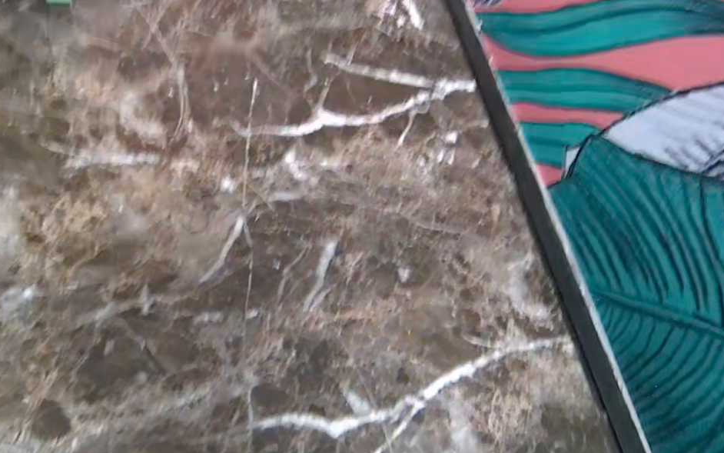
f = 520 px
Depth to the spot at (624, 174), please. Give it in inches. 15.4 inches
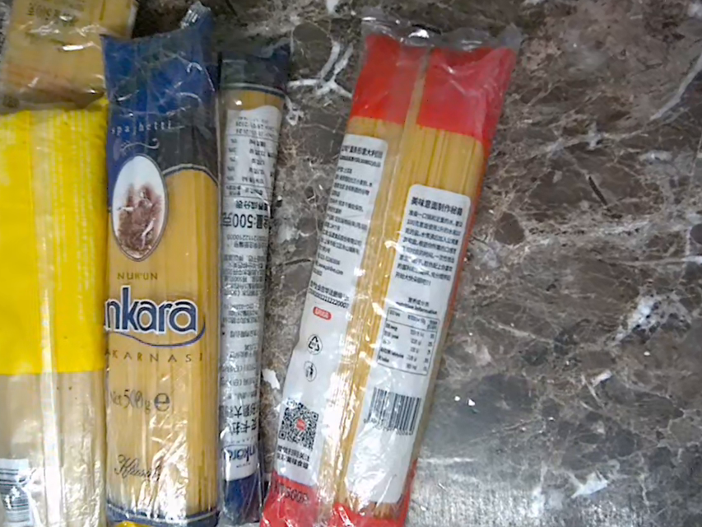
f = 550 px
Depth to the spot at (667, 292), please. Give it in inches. 12.0 inches
